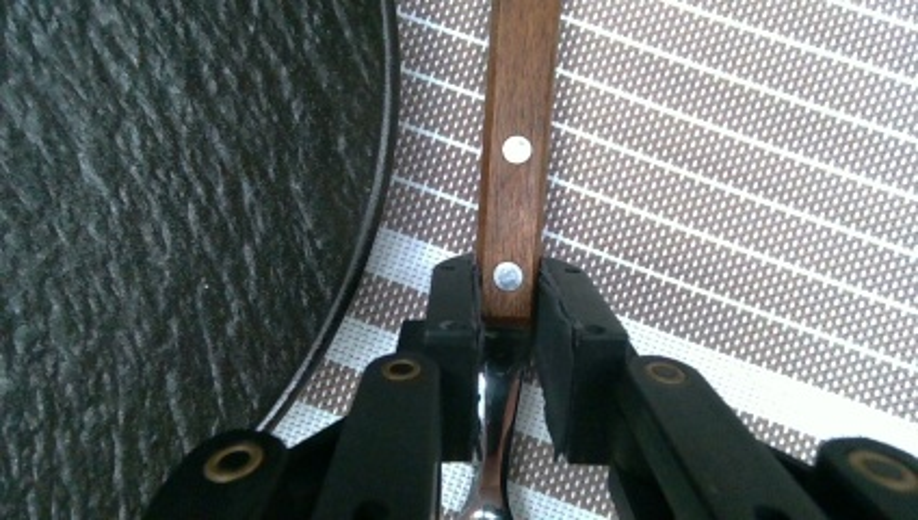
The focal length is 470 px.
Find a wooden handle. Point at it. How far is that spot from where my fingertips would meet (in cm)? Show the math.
Where the fingertips would meet: at (495, 287), depth ~ 11.2 cm
Wooden handle: at (507, 235), depth ~ 8.7 cm
Ahead = object depth - fingertip depth = 8.7 - 11.2 = -2.5 cm
Right of the fingertips ~ 0.0 cm
Down from the fingertips ~ -1.1 cm
Distance = sqrt(ahead**2 + right**2 + down**2) = sqrt((-2.5)**2 + 0.0**2 + (-1.1)**2) = 2.7 cm
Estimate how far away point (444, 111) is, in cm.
11.5
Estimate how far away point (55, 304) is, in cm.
10.4
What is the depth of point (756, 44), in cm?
11.3
